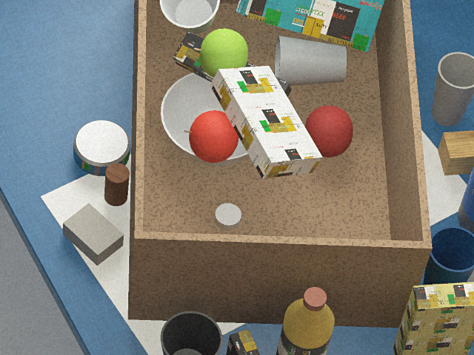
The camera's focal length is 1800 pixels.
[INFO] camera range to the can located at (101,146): 268 cm
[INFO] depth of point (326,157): 275 cm
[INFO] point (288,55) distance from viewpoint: 276 cm
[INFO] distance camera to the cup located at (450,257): 262 cm
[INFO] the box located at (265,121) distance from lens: 257 cm
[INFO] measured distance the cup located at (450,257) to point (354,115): 31 cm
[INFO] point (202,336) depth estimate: 251 cm
